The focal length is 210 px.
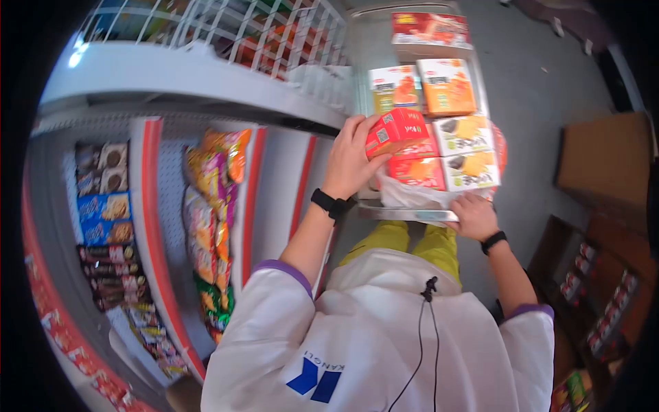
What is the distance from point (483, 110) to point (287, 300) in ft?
2.131

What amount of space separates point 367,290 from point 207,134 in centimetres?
65.9

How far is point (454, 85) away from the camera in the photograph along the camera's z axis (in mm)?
392

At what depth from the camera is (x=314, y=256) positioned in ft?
1.120

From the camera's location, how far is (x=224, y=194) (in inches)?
20.54

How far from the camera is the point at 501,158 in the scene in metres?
0.430

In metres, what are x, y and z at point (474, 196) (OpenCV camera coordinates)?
(0.282, -0.032, 0.394)

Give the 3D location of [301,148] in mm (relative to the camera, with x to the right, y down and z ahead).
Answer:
(-181, -269, 864)

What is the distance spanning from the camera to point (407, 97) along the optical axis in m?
0.460

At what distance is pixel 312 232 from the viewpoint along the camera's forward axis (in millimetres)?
336

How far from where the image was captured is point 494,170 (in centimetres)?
42.6

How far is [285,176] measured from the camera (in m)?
0.886

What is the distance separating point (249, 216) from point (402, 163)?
1.588 ft

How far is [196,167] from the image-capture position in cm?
46.5

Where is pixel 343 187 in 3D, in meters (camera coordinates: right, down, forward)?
(0.000, -0.039, 0.338)

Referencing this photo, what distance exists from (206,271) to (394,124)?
69.1cm

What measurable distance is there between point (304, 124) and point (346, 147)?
130.7cm
